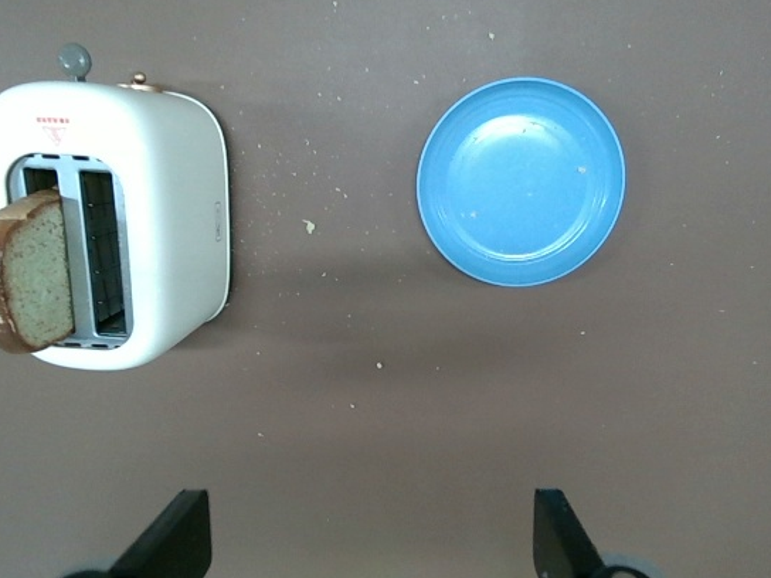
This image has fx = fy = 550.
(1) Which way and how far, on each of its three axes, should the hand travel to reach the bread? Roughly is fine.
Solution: Left: 251 mm, up: 72 mm, forward: 205 mm.
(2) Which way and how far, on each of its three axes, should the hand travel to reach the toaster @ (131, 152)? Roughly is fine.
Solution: Left: 191 mm, up: 144 mm, forward: 244 mm.
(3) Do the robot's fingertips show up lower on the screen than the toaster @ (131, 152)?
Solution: Yes.
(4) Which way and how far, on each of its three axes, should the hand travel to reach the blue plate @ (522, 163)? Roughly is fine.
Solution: Right: 120 mm, up: 156 mm, forward: 386 mm.
